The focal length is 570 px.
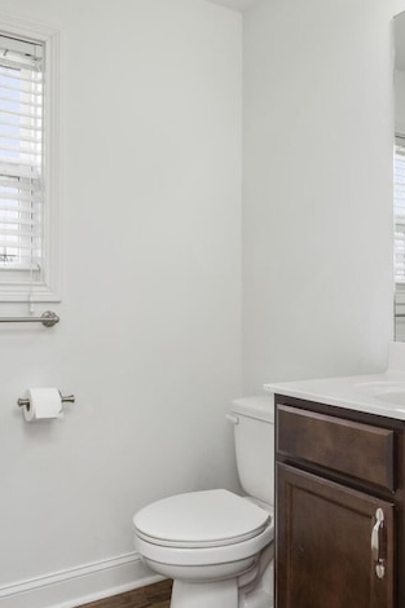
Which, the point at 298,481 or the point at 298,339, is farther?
the point at 298,339

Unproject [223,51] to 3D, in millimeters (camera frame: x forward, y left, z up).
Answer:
(2598, -82, 1147)

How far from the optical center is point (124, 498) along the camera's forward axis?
227 cm

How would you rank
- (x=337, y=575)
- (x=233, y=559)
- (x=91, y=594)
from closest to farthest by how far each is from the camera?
1. (x=337, y=575)
2. (x=233, y=559)
3. (x=91, y=594)

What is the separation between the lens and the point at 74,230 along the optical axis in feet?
6.96

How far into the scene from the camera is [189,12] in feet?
8.11

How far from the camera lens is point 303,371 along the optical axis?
236cm

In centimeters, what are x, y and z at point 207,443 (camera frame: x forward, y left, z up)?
(252, -1, -61)

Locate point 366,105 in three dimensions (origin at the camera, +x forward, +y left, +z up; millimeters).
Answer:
(2106, -567, 704)

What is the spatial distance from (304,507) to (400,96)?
1.37m

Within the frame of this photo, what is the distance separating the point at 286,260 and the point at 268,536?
1.08 meters

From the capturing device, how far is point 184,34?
8.06 ft

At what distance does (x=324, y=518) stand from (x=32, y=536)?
43.5 inches

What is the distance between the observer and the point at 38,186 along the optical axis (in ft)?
6.71

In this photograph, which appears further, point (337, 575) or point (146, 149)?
point (146, 149)

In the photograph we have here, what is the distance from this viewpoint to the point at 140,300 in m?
2.32

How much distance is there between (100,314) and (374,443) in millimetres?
1169

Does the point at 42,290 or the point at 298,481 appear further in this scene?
the point at 42,290

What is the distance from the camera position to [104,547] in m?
2.21

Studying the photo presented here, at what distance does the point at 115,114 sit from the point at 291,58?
0.77 m

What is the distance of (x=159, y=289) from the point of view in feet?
7.80

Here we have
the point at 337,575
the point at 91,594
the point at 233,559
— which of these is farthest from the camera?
the point at 91,594

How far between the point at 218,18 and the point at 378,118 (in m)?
0.98
